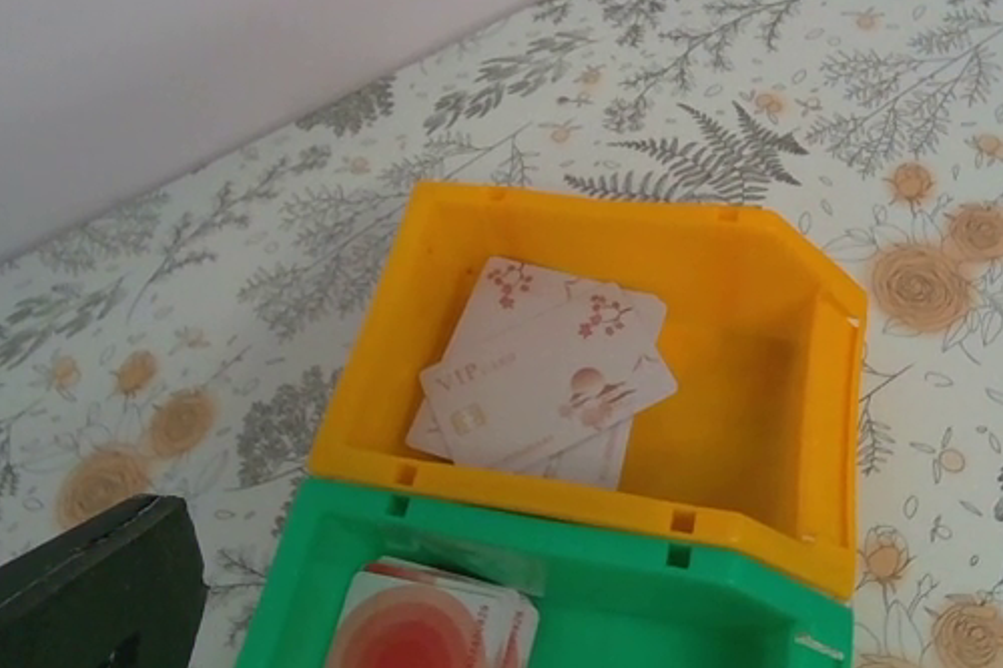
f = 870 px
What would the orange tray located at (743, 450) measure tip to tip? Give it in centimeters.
18.0 cm
